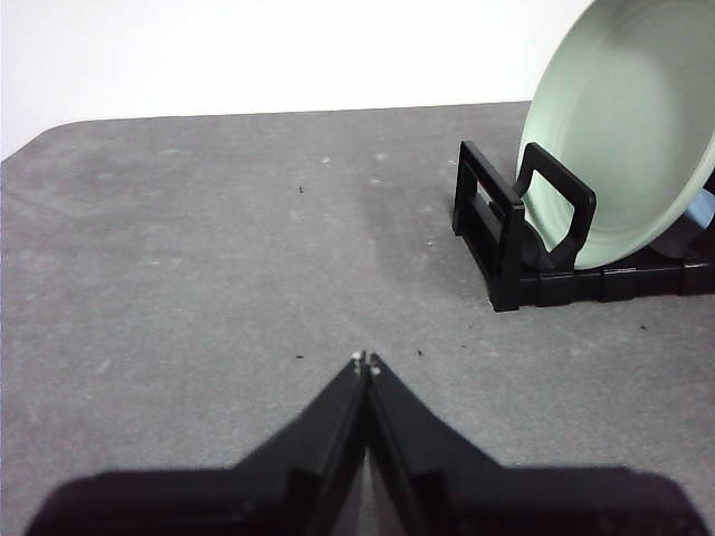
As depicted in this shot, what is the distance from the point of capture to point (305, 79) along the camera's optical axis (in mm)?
725

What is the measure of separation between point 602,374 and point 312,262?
215 mm

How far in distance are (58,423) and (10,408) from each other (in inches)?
1.32

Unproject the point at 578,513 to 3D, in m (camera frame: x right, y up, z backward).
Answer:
(0.021, -0.025, -0.051)

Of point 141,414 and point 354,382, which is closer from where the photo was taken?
point 354,382

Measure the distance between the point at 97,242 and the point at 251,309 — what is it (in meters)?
0.174

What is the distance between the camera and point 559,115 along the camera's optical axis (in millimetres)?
414

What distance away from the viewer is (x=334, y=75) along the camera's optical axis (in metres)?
0.726

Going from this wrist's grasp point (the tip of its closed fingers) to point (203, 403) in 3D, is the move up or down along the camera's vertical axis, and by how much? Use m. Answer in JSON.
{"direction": "down", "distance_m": 0.046}

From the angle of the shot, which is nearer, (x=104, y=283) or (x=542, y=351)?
(x=542, y=351)

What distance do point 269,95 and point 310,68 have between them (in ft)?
0.227

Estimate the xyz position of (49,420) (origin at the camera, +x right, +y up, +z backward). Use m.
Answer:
(-0.167, -0.080, -0.269)

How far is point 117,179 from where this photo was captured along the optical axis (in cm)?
54.0

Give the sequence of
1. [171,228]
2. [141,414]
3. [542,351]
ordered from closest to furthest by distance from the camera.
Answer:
[141,414] → [542,351] → [171,228]

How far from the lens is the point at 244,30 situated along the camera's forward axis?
0.683 m

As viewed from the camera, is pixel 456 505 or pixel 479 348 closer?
pixel 456 505

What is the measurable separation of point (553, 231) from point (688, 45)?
14.4 centimetres

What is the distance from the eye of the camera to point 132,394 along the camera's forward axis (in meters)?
0.283

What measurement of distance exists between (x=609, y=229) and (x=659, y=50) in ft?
0.393

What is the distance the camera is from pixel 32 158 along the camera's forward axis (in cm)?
59.9

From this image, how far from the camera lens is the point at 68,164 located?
579mm

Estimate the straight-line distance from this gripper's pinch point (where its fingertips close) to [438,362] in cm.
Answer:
17.6

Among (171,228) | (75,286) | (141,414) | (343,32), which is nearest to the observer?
(141,414)

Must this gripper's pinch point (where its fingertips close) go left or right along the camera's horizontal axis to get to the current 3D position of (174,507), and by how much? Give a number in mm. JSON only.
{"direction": "left", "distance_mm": 19}

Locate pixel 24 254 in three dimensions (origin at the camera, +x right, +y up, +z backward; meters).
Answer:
(-0.278, 0.012, -0.414)

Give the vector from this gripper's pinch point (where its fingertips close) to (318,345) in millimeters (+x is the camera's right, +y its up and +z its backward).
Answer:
(-29, -21, -181)

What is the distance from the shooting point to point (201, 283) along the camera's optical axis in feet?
1.220
